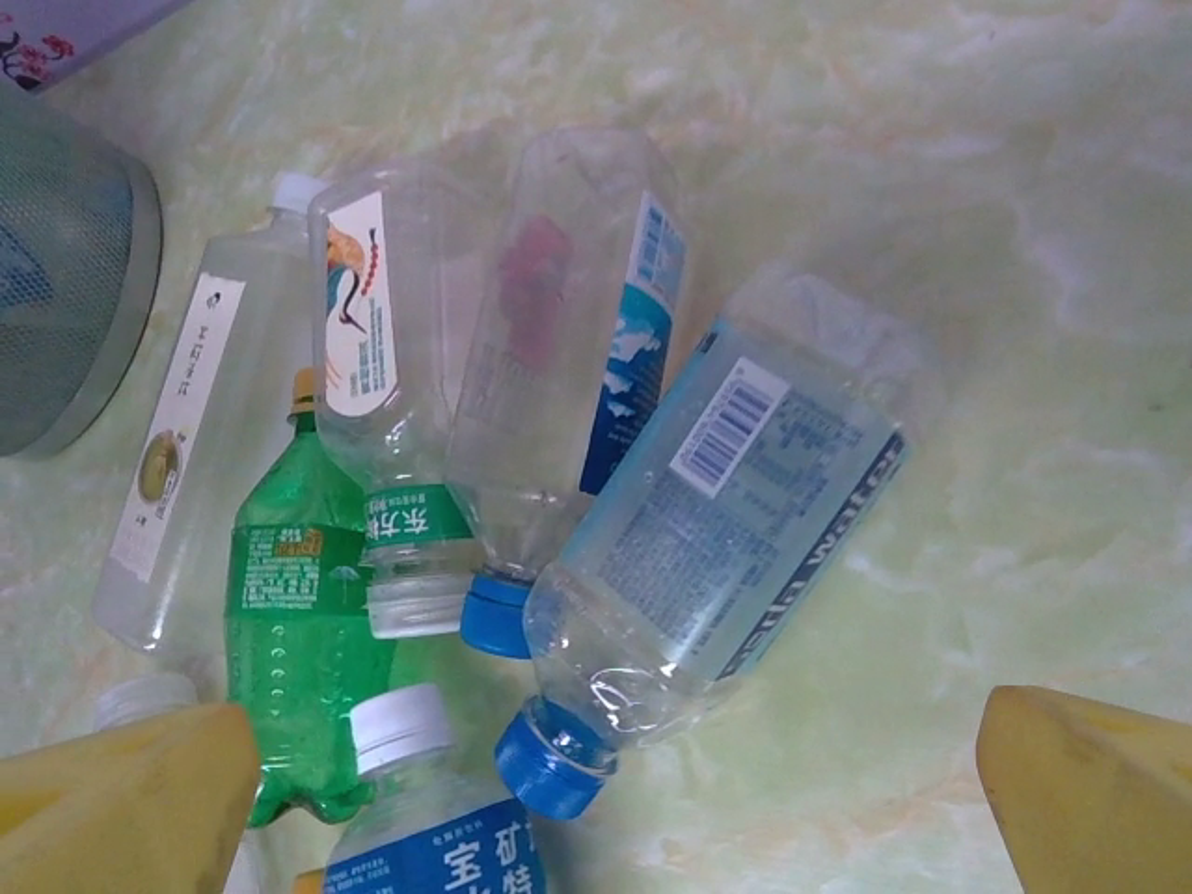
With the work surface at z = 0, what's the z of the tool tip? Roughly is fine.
The tips are 14 centimetres up.
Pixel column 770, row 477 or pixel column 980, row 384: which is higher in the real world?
Pixel column 770, row 477 is higher.
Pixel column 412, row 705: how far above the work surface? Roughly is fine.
Its height is 4 centimetres.
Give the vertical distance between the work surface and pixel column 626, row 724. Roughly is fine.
Its height is 5 centimetres.
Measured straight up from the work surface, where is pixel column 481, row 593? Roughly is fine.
Its height is 4 centimetres.
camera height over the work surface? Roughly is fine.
It's 22 centimetres up.
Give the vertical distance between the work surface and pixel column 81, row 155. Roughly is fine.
Its height is 4 centimetres.
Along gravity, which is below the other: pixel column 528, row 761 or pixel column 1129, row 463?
Pixel column 1129, row 463 is lower.
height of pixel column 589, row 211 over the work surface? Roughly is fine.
Its height is 5 centimetres.
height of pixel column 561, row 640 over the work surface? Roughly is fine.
Its height is 5 centimetres.
